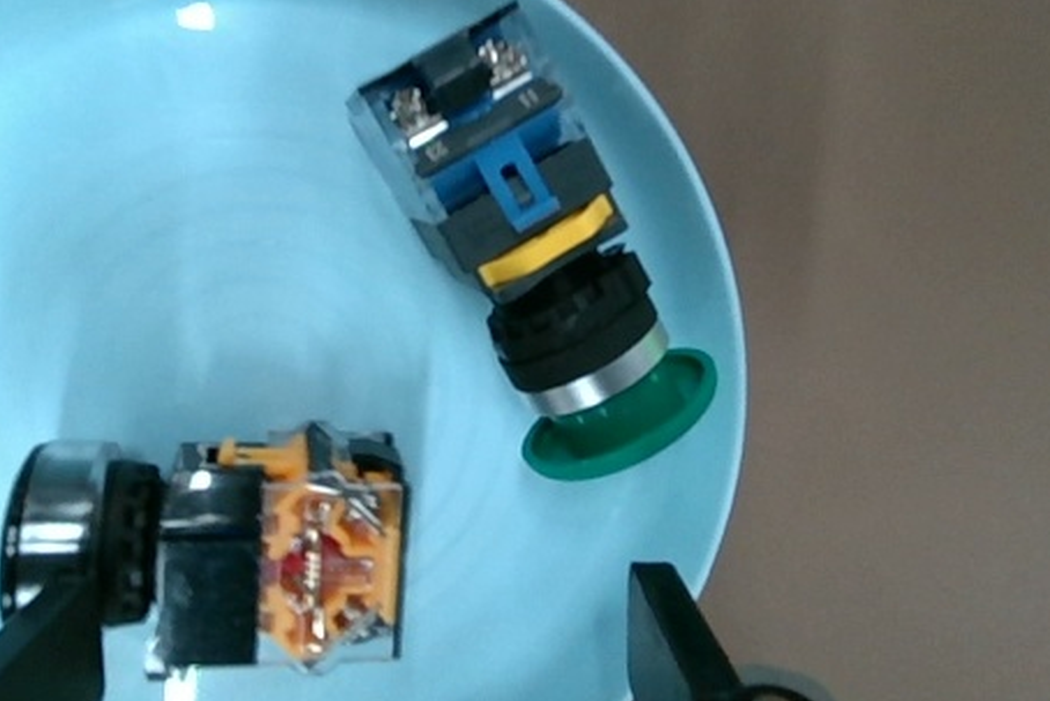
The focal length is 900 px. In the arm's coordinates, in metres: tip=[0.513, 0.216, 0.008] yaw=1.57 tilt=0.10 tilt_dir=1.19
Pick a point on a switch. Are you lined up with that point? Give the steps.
Switch: at (294, 551)
Where the gripper would land: (369, 587)
Offset right in the image ≈ -0.013 m
Offset up in the image ≈ 0.011 m
Image right, in the arm's axes = (cos(yaw), sin(yaw)) = (cos(1.57), sin(1.57)) = (0.001, 1.000)
Image up, in the arm's axes = (-sin(yaw), cos(yaw)) = (-1.000, 0.001)
Move = offset right · image right + offset up · image up = -0.013 · (0.001, 1.000) + 0.011 · (-1.000, 0.001) = (-0.011, -0.013) m
New position = tip + move = (0.513, 0.216) + (-0.011, -0.013) = (0.502, 0.203) m
Length of the move = √((-0.011)² + (-0.013)²) = 0.017 m
Lined up (within 0.02 m)? 0.017 < 0.02, so yes
